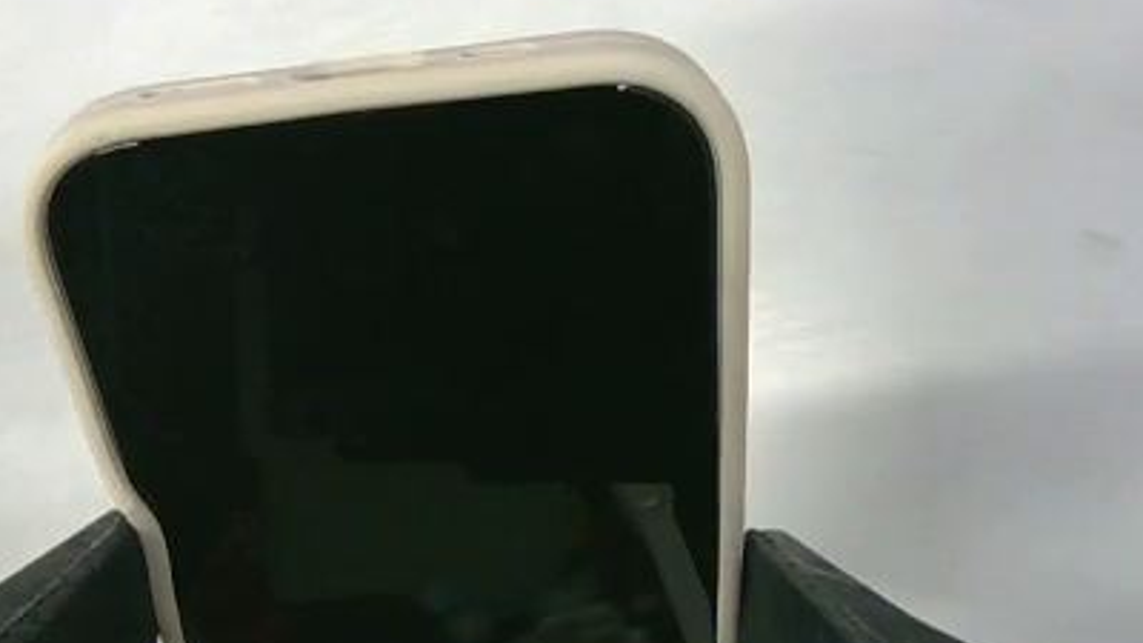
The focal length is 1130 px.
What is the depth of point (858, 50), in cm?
30.5
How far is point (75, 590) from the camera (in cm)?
11.4
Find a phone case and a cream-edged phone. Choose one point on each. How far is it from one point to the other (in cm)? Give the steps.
Phone case: at (584, 55), depth: about 10.7 cm
Cream-edged phone: at (401, 312), depth: about 11.9 cm
Difference in the image plane: about 3.0 cm
Depth difference = 11.9 - 10.7 = 1.2 cm
Distance = sqrt(difference in the image plane^2 + depth difference^2) = sqrt(3.0^2 + 1.2^2) = 3.2 cm
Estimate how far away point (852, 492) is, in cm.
29.9
